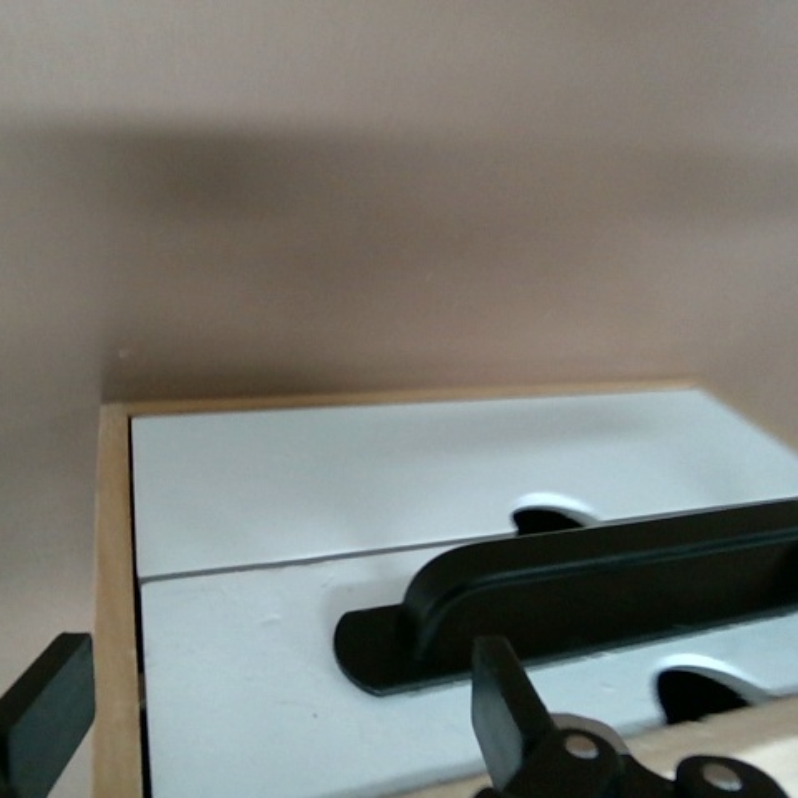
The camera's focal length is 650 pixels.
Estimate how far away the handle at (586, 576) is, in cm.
22.5
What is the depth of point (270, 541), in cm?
23.7
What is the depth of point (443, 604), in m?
0.190
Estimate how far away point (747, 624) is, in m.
0.230
